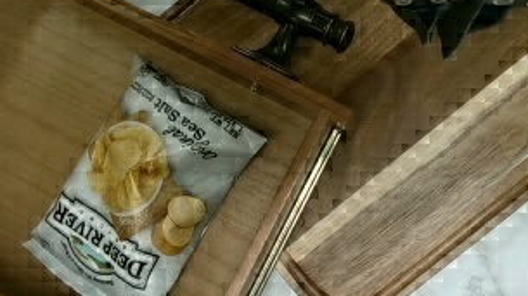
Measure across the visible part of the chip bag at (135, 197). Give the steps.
Actual span ≈ 10.6 cm
Opposite edges: (78, 164), (200, 236)
Span in the image = √((200 - 78)² + (236 - 164)²) = 142 px
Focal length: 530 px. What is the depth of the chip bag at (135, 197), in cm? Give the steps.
Distance from the camera = focal length · actual span / span in the image = 530 · 10.6 / 142 = 39.6 cm
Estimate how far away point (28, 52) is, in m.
0.451
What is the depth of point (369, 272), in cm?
43.2
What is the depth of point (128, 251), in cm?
38.9
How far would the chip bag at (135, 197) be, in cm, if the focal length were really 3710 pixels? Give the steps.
Distance from the camera = focal length · actual span / span in the image = 3710 · 10.6 / 142 = 276.9 cm
